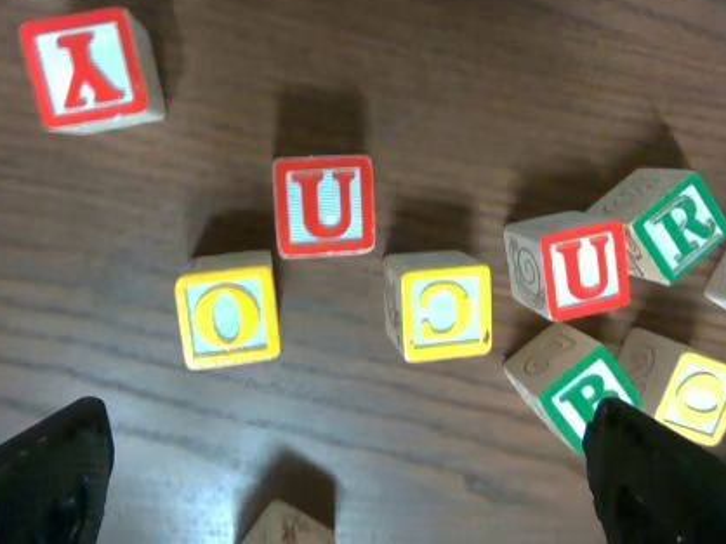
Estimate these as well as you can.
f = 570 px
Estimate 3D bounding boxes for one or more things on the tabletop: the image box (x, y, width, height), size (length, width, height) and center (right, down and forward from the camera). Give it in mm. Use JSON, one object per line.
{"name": "wooden letter block", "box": [384, 250, 108, 113], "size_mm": [35, 33, 31], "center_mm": [23, 9, 201]}
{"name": "wooden letter block", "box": [504, 212, 126, 110], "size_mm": [34, 33, 31], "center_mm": [71, -4, 207]}

